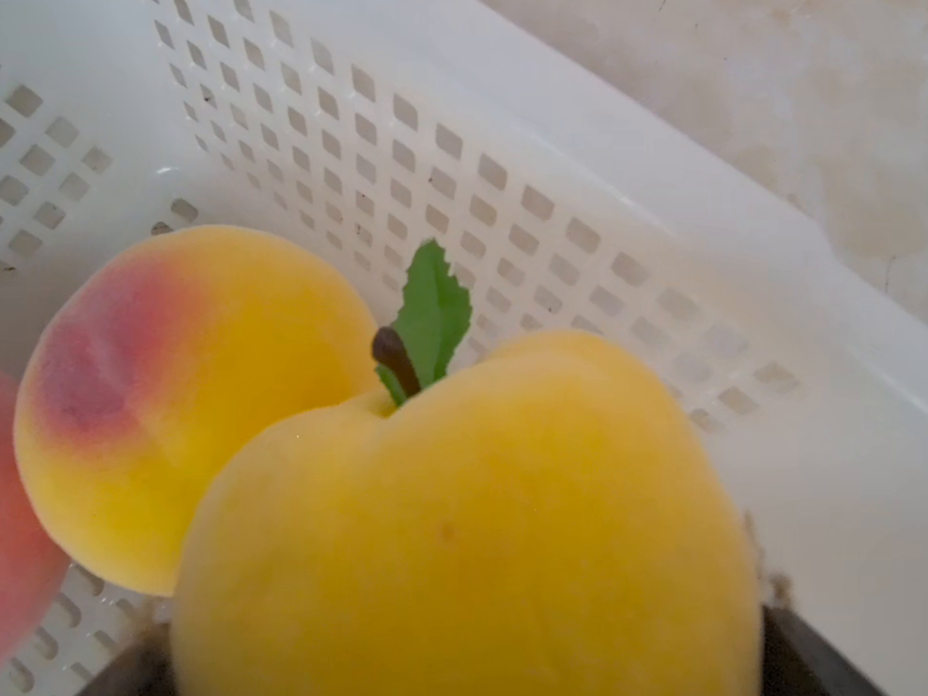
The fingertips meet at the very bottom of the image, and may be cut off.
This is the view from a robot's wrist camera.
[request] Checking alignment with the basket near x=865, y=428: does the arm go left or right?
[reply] To reach the basket near x=865, y=428, the hand has to go right.
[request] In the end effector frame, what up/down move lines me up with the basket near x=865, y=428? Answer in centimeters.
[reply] For the arm to point straight at the basket near x=865, y=428, its up/down shift in the gripper's own frame is 1.9 centimetres up.
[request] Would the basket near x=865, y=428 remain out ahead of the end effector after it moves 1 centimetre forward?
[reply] yep
